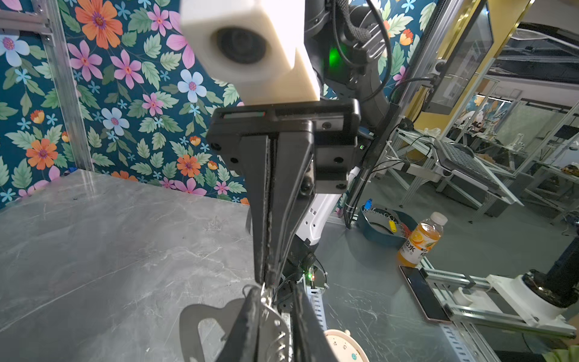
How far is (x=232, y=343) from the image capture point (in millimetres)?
61

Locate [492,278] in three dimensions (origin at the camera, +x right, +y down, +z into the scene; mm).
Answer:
(763, 315, 716)

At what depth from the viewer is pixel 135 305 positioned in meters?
0.419

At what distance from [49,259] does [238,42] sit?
65.0 cm

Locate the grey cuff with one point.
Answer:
(188,322)

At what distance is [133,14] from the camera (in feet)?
1.785

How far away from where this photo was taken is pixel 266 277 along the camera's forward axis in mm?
108

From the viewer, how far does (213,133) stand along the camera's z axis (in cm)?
13.8

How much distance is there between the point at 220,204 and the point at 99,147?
0.478 meters

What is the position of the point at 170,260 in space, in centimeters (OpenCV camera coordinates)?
(-27.3, 18.5, 51.7)

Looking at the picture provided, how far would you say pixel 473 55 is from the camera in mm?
521

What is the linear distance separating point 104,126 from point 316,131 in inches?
33.19

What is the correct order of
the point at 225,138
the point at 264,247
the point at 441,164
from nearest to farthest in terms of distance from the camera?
the point at 264,247, the point at 225,138, the point at 441,164

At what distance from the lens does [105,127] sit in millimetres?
696

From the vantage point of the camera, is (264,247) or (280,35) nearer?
(280,35)

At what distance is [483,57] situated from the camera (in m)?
0.591

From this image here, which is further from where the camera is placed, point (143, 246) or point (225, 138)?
point (143, 246)

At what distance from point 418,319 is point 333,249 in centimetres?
27.5
